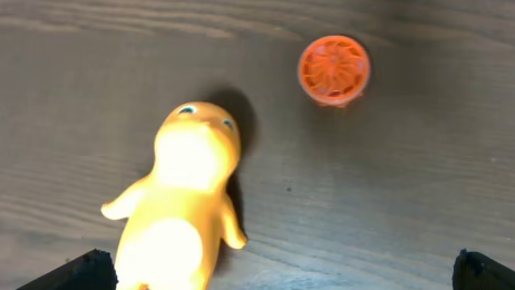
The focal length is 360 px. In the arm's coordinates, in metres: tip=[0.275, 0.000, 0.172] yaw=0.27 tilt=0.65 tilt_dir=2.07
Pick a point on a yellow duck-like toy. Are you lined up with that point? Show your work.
Yellow duck-like toy: pixel (177, 205)
Spot straight below the gripper: (320, 231)
Offset right in the image ~ -0.089 m
Offset up in the image ~ 0.017 m
Image right, in the arm's axes = (cos(yaw), sin(yaw)) = (cos(0.27), sin(0.27)) = (0.964, 0.267)
Image up, in the arm's axes = (-sin(yaw), cos(yaw)) = (-0.267, 0.964)
Move = offset right * image right + offset up * image up = -0.089 * (0.964, 0.267) + 0.017 * (-0.267, 0.964) = (-0.090, -0.007) m
Goal = tip + move = (0.275, 0.000) + (-0.090, -0.007) = (0.185, -0.007) m
Length of the move = sqrt((-0.090)**2 + (-0.007)**2) = 0.090 m
Lined up (within 0.02 m)? 0.090 >= 0.02, so no
